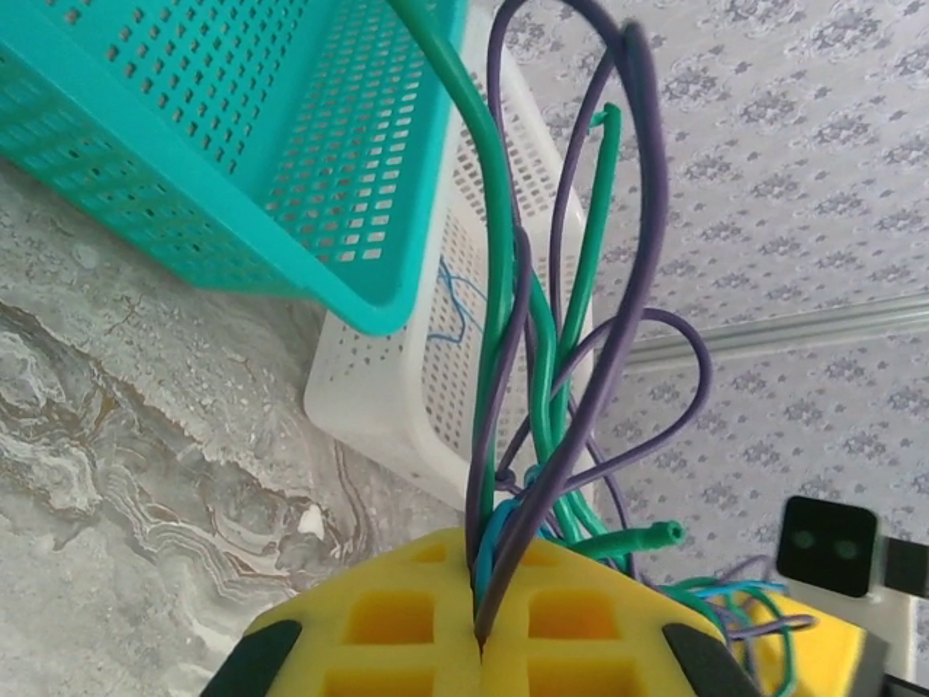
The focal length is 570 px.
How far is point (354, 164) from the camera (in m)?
0.311
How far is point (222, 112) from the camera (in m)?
0.309
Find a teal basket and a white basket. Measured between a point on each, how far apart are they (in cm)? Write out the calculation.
Teal basket: at (256, 141), depth: about 32.8 cm
White basket: at (392, 395), depth: about 25.7 cm
Offset in the image plane: about 16.7 cm
Depth offset = 32.8 - 25.7 = 7.1 cm
Straight-line distance = sqrt(offset in the image plane^2 + depth offset^2) = sqrt(16.7^2 + 7.1^2) = 18.1 cm
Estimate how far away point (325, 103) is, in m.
0.353
